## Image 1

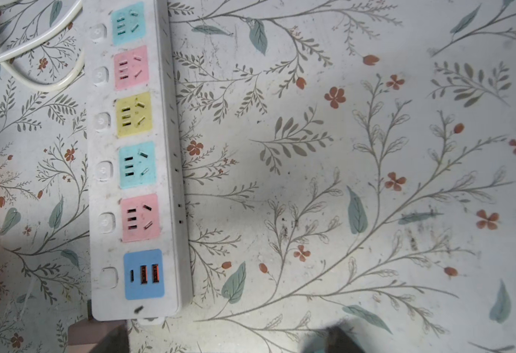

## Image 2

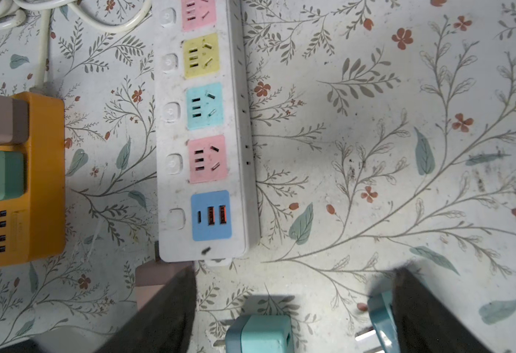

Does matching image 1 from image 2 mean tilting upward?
yes
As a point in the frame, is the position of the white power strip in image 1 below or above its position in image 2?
below
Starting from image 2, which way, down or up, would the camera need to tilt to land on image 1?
up
